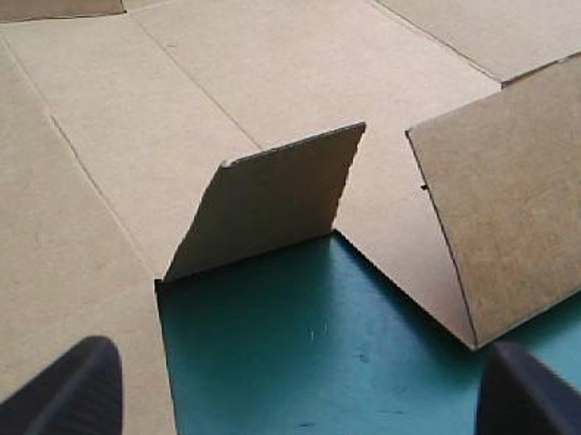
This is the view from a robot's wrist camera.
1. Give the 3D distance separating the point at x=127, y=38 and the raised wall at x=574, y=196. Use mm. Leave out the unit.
333
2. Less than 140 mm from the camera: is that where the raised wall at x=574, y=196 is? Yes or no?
no
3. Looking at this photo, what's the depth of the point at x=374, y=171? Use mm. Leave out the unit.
422
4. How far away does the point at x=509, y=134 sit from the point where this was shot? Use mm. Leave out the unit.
320
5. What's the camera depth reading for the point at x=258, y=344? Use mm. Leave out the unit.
327
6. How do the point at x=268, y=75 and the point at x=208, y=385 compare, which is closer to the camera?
point at x=208, y=385
